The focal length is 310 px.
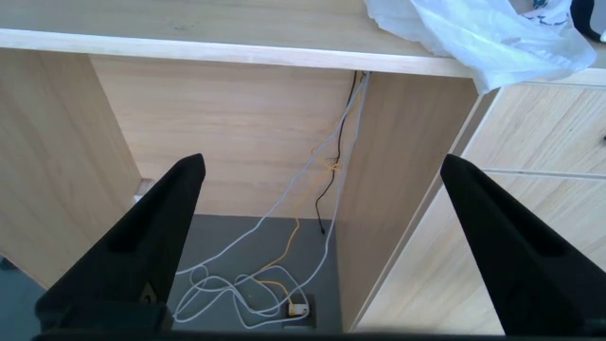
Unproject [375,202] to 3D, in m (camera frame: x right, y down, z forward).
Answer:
(0.179, 0.063, 0.784)

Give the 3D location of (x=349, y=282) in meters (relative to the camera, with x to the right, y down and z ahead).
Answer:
(0.149, 0.339, 1.013)

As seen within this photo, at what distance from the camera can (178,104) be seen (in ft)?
3.141

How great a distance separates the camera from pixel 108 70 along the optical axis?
0.883 metres

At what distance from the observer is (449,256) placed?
604 millimetres

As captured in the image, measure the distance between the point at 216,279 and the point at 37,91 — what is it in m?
0.785

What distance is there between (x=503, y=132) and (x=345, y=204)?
74.7 cm

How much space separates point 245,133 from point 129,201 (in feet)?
1.565

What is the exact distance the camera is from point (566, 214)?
1.392 feet

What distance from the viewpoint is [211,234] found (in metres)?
1.276

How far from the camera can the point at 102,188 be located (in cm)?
93.8

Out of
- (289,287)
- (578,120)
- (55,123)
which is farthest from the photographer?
(289,287)

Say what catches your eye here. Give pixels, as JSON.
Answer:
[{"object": "white shopping bag", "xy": [483, 34]}]

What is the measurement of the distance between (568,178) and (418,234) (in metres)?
0.234

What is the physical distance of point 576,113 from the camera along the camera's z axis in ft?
1.204

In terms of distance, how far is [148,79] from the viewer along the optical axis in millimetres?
900

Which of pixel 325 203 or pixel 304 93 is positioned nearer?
pixel 304 93

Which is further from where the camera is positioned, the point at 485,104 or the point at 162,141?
the point at 162,141
